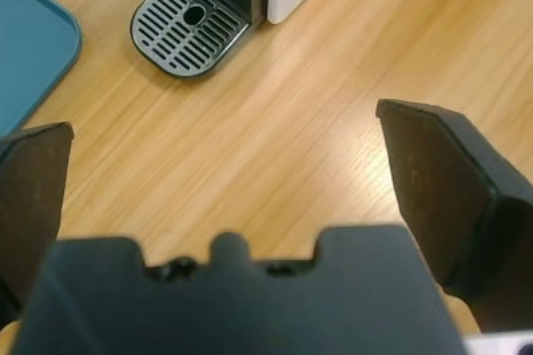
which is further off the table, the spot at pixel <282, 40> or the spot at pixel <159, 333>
the spot at pixel <159, 333>
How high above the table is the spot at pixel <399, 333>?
about 10.7 in
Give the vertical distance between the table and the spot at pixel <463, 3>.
about 0.0 in
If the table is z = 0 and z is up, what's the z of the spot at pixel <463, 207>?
about 9.3 in
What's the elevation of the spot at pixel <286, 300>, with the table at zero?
about 10.6 in
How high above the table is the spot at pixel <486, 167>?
about 9.5 in
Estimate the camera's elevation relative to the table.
about 12.7 in
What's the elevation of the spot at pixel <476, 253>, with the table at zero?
about 9.3 in
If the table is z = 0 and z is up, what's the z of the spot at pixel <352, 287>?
about 10.6 in
